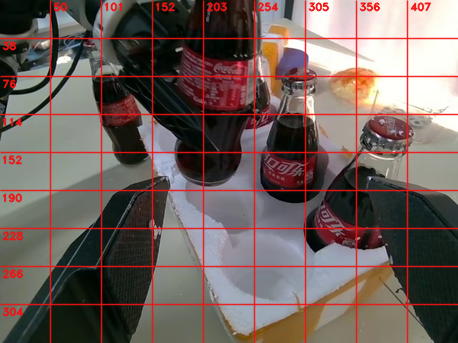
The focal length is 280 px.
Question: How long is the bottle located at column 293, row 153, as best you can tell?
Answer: I'd put the bottle located at column 293, row 153 at 12.5 cm.

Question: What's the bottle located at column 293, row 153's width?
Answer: That'd be about 4.4 cm.

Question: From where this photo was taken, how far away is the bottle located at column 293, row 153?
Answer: Approximately 25.2 cm.

